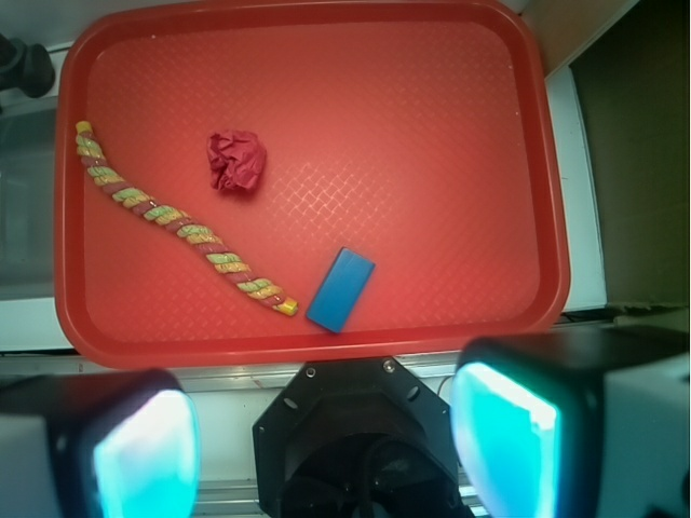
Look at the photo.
(1) Find a dark red crumpled fabric ball and give the pixel.
Solution: 239,161
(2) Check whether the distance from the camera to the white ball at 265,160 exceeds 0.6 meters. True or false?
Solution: I can't tell, because I don't see any white ball.
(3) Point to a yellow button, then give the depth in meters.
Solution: There isn't a yellow button in this view.
(4) The tray at 432,162 — depth? No need to be exact. Tell me briefly.
Solution: About 0.29 meters from the camera.
